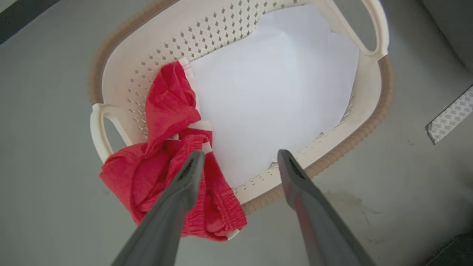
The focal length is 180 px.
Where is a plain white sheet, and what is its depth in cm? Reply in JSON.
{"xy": [275, 79], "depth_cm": 28.2}
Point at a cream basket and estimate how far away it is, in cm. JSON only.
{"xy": [184, 28], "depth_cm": 23.0}
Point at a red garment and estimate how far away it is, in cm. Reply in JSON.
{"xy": [140, 169], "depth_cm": 17.3}
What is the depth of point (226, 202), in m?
0.18
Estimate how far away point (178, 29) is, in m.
0.23
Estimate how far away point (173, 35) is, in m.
0.23
